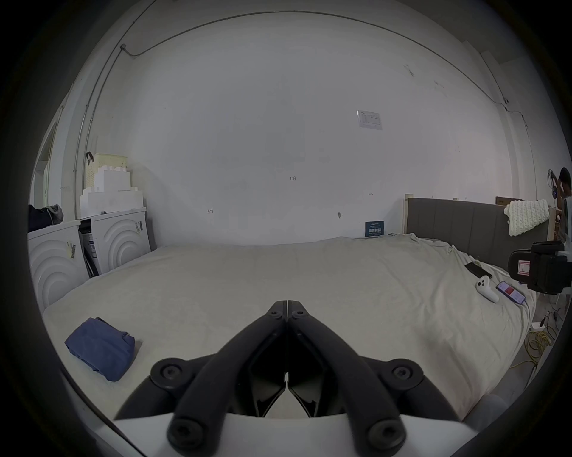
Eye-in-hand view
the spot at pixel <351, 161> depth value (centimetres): 116.1
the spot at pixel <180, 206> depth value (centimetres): 119.8
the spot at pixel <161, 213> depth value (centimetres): 120.2
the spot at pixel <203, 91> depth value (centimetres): 101.5
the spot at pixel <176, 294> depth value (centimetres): 50.0
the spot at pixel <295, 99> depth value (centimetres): 106.4
